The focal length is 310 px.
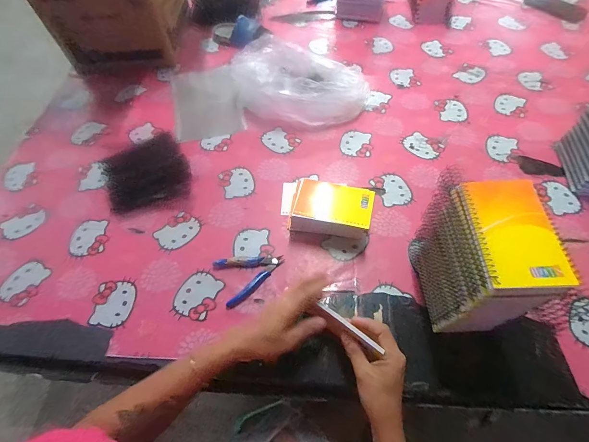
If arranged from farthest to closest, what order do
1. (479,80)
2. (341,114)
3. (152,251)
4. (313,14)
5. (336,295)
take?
(313,14) > (479,80) > (341,114) > (152,251) > (336,295)

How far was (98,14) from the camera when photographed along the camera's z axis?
30.82 inches

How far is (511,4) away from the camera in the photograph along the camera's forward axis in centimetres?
100.1

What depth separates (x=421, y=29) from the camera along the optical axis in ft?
3.127

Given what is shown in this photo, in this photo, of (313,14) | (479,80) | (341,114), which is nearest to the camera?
(341,114)

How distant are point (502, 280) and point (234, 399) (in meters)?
1.269

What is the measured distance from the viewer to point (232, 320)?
52.2cm

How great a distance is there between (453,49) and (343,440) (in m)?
1.008

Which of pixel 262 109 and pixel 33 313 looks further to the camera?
pixel 262 109

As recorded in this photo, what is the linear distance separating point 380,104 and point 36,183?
80.7 centimetres

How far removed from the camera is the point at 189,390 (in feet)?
1.392

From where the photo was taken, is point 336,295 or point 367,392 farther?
point 336,295

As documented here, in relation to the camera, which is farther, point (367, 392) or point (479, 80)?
point (479, 80)

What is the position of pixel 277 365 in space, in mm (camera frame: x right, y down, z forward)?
(-26, 223, 485)

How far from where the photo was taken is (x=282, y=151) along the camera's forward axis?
2.327 ft

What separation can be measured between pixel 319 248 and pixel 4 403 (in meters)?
1.690

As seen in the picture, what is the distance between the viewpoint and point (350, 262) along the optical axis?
1.845 ft

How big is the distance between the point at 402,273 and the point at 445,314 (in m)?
0.117

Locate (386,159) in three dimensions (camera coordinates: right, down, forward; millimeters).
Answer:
(202, -135, 686)

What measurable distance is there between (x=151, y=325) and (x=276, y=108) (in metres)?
0.515

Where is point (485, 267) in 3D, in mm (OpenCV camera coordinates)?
(199, 49, 327)

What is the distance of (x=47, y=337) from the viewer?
0.521 metres

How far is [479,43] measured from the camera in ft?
2.947
